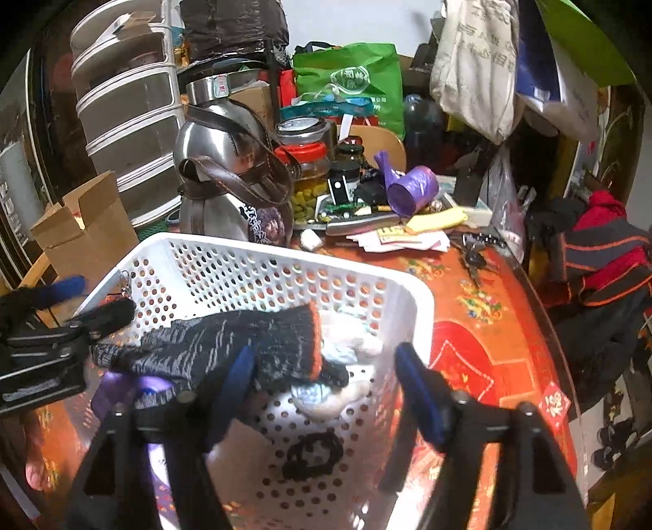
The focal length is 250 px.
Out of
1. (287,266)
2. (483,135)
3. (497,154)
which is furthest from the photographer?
(497,154)

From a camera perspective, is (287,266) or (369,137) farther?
(369,137)

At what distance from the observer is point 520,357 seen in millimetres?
234

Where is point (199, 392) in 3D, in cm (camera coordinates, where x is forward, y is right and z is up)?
(7.4, -4.4, -4.0)

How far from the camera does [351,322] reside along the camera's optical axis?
0.626 feet

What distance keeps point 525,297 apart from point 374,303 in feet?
0.979

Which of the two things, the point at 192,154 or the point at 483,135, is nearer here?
the point at 192,154

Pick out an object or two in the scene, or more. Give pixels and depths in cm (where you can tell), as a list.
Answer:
- steel kettle-shaped flask (220, 171): 21.8 cm
- purple bag roll (412, 189): 38.0 cm
- white perforated basket (412, 301): 16.3 cm
- dark knitted glove (228, 347)

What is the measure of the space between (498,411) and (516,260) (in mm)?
428

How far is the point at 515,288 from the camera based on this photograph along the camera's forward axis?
0.316m

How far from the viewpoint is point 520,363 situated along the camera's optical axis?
0.746 ft

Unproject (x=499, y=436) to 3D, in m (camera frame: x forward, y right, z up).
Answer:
(0.055, 0.058, -0.052)

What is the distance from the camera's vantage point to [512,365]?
0.753 feet

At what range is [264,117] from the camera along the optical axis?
2.214ft

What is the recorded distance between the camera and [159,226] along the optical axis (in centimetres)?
43.8

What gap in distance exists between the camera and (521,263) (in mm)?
563

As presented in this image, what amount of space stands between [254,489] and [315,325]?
0.157 m

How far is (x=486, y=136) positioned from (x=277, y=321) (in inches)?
24.60
